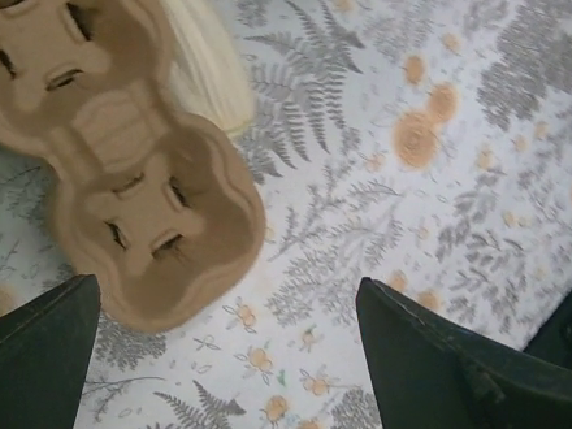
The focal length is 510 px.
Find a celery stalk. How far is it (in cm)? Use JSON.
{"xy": [209, 79], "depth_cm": 29.7}
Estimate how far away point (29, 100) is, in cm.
26.5
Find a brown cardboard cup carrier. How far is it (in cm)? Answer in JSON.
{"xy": [33, 9], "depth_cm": 25.9}
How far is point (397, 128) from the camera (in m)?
0.403
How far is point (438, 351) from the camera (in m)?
0.091
